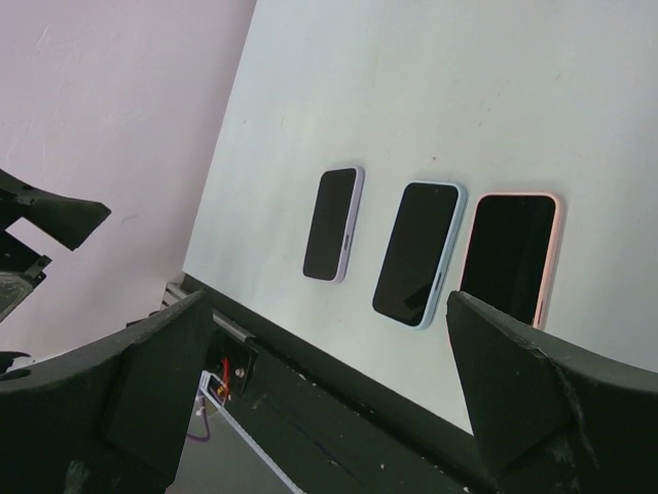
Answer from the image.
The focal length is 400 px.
Question: Which way to the pink phone case located at <549, 267> from the tool tip, left or right?
Answer: Right.

Question: Along the approach vector, what's the offset from the TCP to the pink phone case located at <549, 267>?
Answer: 11.1 cm.

